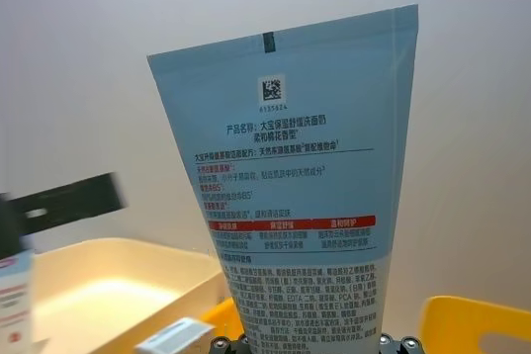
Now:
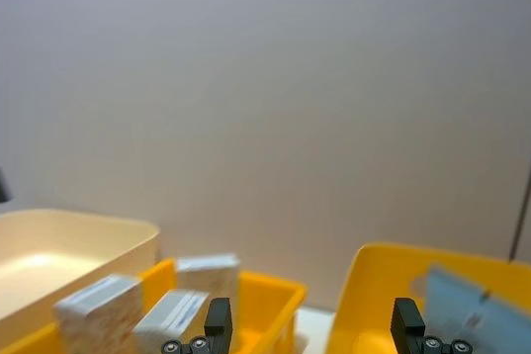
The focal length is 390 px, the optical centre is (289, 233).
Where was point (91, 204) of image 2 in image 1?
[160, 237]
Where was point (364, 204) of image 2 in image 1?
[429, 252]
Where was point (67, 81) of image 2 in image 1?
[147, 124]
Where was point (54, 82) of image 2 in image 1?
[136, 125]
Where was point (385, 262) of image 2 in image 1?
[451, 315]
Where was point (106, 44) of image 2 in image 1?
hidden
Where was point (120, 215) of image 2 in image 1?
[186, 248]
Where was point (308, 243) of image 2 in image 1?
hidden
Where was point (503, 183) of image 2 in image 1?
out of view
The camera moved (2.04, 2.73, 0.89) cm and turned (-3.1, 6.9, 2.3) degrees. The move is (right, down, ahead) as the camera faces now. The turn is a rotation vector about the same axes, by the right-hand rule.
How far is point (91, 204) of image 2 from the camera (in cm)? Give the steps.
Same point in image 1: (160, 237)
Lens distortion: small
Without the rotation = (160, 237) rotated by (3.1, -6.9, -2.3) degrees = (105, 222)
Shift in y = 222 - 204 = 18 px
Pixels from centre = 222 - 233 = -11 px
Depth = (focal length * move down - pixels from centre * move ahead) / shift = (390 * 2.73 - (-11) * 0.89) / 18 = (1064.7 - (-9.79)) / 18 = 1074.49 / 18 = 59.7 cm
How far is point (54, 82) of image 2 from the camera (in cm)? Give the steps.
Same point in image 1: (136, 125)
Lens distortion: small
Without the rotation = (136, 125) rotated by (3.1, -6.9, -2.3) degrees = (71, 103)
Shift in y = 103 - 82 = 21 px
Pixels from centre = 103 - 233 = -130 px
Depth = (focal length * move down - pixels from centre * move ahead) / shift = (390 * 2.73 - (-130) * 0.89) / 21 = (1064.7 - (-115.7)) / 21 = 1180.4 / 21 = 56.2 cm
